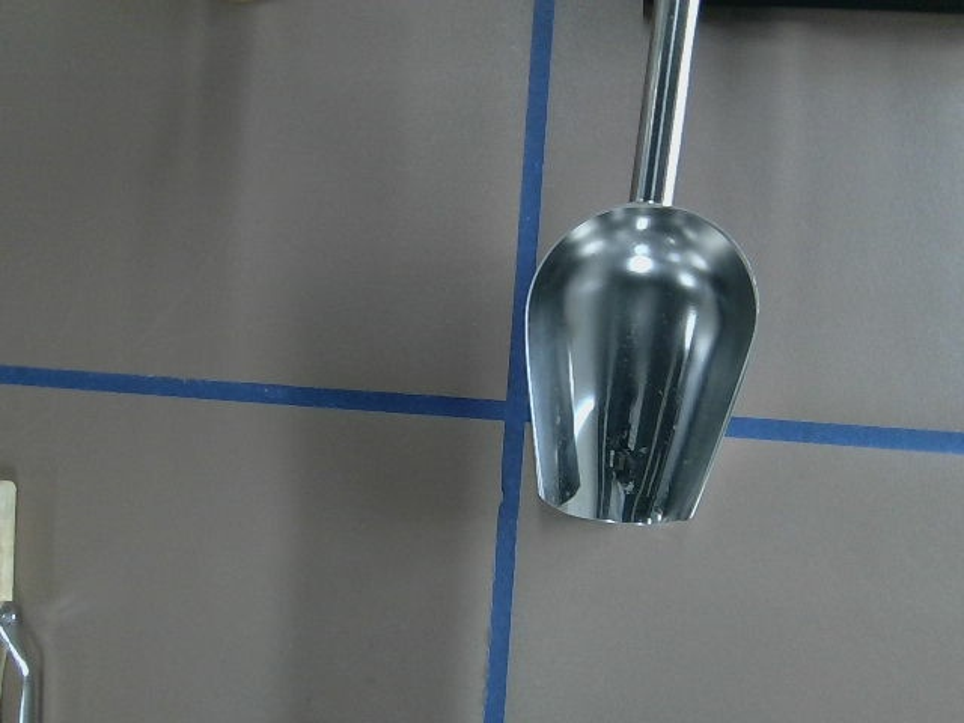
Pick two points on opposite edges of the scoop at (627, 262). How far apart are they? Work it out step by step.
Physical span ~ 8.4 cm
Edges: (543, 262), (747, 262)
Span in pixels = 747 - 543 = 204 px
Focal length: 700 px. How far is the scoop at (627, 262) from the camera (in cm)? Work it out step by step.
Depth = focal length * physical span / span in pixels = 700 * 8.4 / 204 = 28.8 cm
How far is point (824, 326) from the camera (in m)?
0.331
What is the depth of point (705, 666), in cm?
33.3
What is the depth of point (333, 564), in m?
0.350
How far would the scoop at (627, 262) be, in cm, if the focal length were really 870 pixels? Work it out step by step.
Depth = focal length * physical span / span in pixels = 870 * 8.4 / 204 = 35.8 cm
